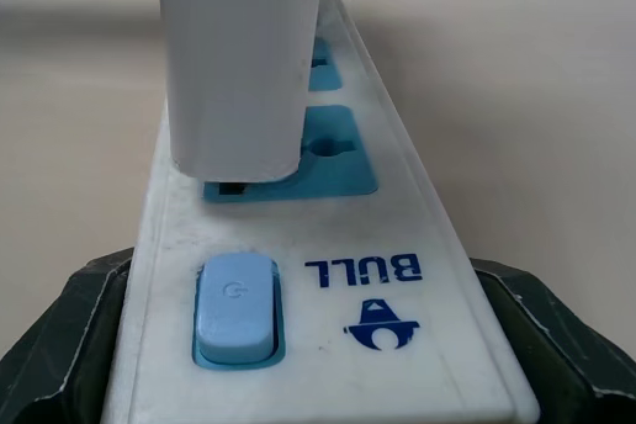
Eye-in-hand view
[INFO] the pale blue switch camera distance: 3 inches
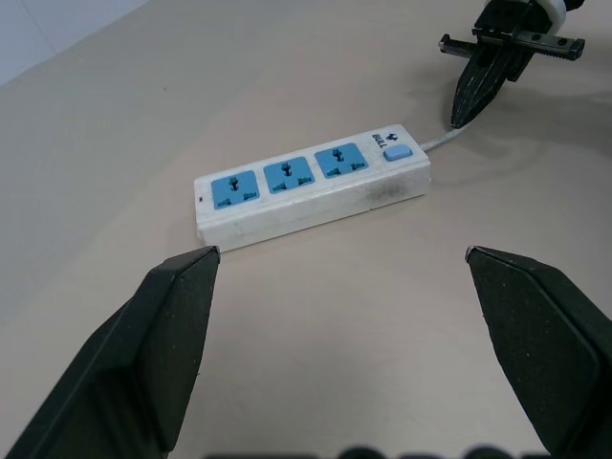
[INFO] the power strip camera distance: 11 inches
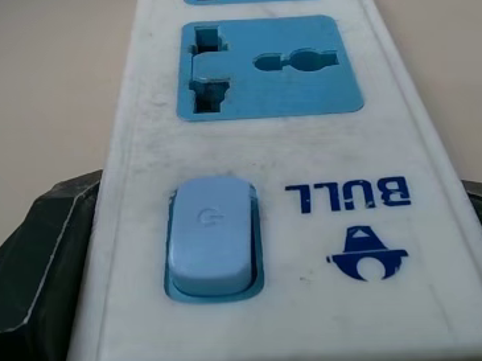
[INFO] the pale blue switch camera distance: 3 inches
